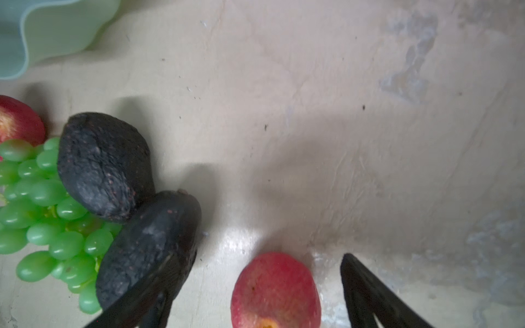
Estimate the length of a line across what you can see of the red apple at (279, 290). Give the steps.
Actual span ~ 5.2 cm
Edge pixels: (233, 290), (316, 290)
Span in pixels = 316 - 233 = 83 px
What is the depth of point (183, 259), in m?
0.124
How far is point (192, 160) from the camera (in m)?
0.162
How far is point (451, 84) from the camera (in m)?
0.125
